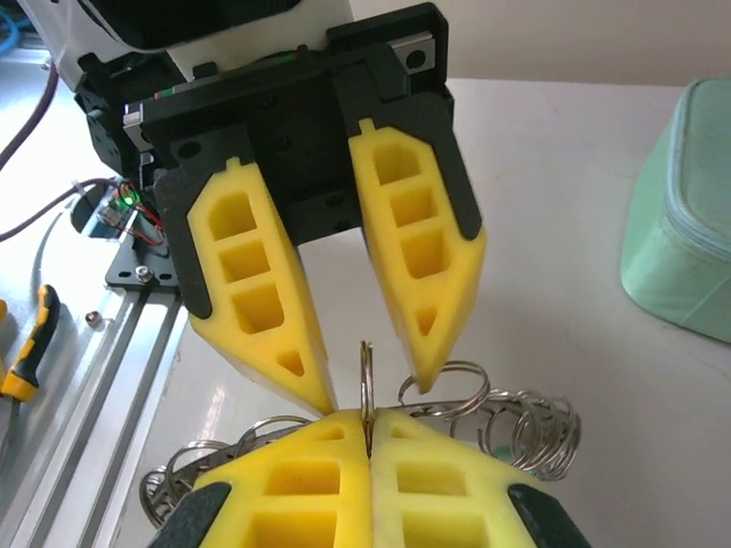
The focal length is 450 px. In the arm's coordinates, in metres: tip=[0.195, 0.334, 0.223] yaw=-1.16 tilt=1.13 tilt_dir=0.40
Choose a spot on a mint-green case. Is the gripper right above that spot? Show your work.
Mint-green case: pixel (685, 228)
Spot straight below the gripper: below the image
Error right in the image ≈ 0.218 m
Error up in the image ≈ 0.180 m
Image right, in the arm's axes = (cos(yaw), sin(yaw)) = (cos(-1.16), sin(-1.16)) = (0.399, -0.917)
Image up, in the arm's axes = (-sin(yaw), cos(yaw)) = (0.917, 0.399)
Move = error right * image right + error up * image up = 0.218 * (0.399, -0.917) + 0.180 * (0.917, 0.399) = (0.252, -0.128) m
New position = tip + move = (0.195, 0.334) + (0.252, -0.128) = (0.447, 0.206) m
Distance to move = sqrt(0.252^2 + (-0.128)^2) = 0.283 m
Lined up (within 0.02 m)? 0.283 >= 0.02, so no
